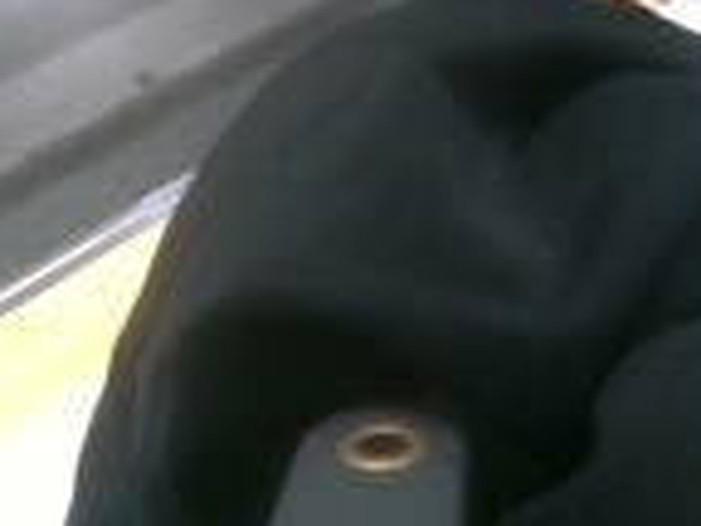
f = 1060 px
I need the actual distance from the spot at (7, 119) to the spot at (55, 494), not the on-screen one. 1317 millimetres.
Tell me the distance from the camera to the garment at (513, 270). 83 millimetres.
